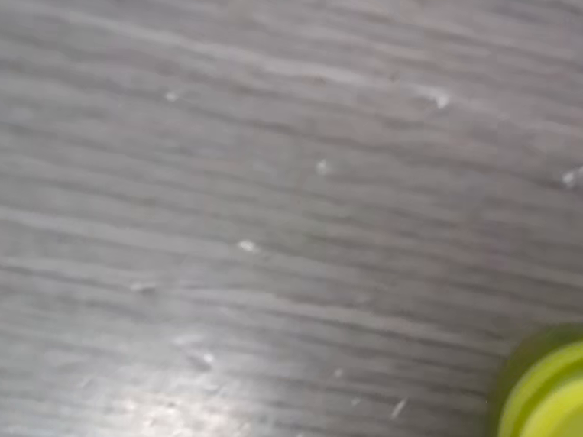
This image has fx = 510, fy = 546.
Input: farther from camera: pixel (468, 8) or pixel (51, 380)?
Output: Pixel (51, 380)
Input: In this photo, does pixel (387, 61) lie less than 4 centimetres from the point the shot was taken from? (Y/N)
Output: N
Input: the depth at pixel (475, 240)? In centimeters, please. No need to be exact. Don't use digits.
Output: Eight centimetres
Input: Tell me how far into the scene pixel (173, 230) sits, measured from the camera. In centimeters, please. No need to be exact. Don't use digits.
Output: Nine centimetres
Input: What's the depth to pixel (234, 9)? In centimeters, please. No need to be exact. Don't use digits.
Output: Eight centimetres
